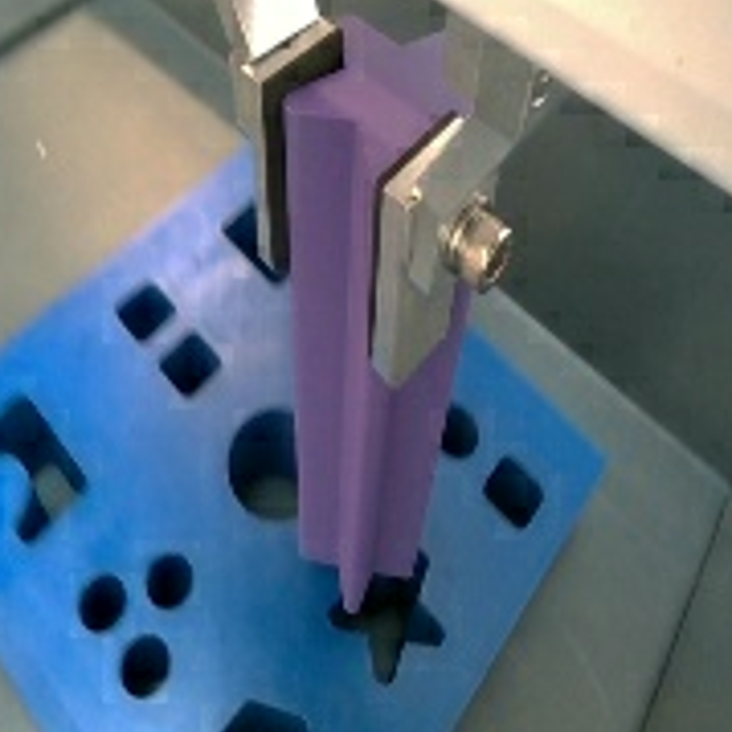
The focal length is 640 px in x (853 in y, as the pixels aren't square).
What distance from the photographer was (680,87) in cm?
7.1

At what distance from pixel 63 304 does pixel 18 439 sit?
0.052 meters

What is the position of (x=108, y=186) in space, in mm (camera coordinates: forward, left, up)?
(403, 166, 87)

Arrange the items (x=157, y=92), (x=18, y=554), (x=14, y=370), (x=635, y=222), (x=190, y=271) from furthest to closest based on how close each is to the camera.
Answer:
(x=157, y=92)
(x=635, y=222)
(x=190, y=271)
(x=14, y=370)
(x=18, y=554)

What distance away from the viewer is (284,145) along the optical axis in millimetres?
140

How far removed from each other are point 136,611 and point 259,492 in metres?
0.090

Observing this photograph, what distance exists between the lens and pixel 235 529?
260 mm

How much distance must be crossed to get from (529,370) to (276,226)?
26.1cm

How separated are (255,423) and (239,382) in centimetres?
1.6

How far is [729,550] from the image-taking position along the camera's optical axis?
1.086 ft

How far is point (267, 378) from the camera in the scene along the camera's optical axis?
294mm

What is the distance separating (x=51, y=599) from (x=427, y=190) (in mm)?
203

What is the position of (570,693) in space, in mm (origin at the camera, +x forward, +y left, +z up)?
(300, -96, -116)

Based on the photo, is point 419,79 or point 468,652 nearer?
point 419,79

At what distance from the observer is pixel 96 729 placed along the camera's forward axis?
8.57 inches

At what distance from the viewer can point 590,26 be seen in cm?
7.5

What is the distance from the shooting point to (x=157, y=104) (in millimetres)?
442

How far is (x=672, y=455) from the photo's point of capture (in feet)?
1.208

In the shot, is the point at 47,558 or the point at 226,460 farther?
the point at 226,460

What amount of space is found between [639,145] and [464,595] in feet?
0.632

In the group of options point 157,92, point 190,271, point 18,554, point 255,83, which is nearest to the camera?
point 255,83

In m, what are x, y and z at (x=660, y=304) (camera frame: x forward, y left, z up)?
(0.352, -0.156, 0.024)

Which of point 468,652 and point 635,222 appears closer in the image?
point 468,652
